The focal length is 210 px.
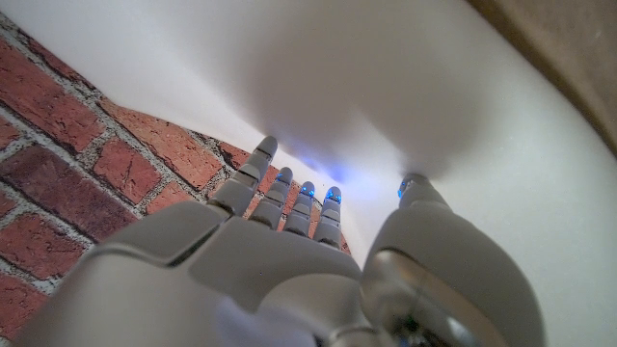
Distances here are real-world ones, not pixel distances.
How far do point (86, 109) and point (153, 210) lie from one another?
15.9 centimetres

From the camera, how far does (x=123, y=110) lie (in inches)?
12.73

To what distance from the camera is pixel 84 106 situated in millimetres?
305

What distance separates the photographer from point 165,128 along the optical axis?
1.121ft

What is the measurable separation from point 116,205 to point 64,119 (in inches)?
4.98

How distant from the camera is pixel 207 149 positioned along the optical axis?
36.5cm

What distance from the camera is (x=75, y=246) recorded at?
0.303 m

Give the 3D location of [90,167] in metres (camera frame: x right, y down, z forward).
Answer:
(-0.320, -0.019, 0.308)

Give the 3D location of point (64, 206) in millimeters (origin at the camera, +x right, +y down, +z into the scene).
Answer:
(-345, 33, 298)

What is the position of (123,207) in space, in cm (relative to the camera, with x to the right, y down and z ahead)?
(-28.4, 3.7, 32.3)

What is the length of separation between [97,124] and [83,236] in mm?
149

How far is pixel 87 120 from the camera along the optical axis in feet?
1.006

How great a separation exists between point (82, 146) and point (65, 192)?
0.062 meters

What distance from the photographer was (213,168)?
14.55 inches

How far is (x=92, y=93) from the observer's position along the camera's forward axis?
30.9 cm

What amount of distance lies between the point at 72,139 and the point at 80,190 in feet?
0.219

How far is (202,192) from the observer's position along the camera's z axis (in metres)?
0.363

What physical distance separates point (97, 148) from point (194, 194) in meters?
0.139
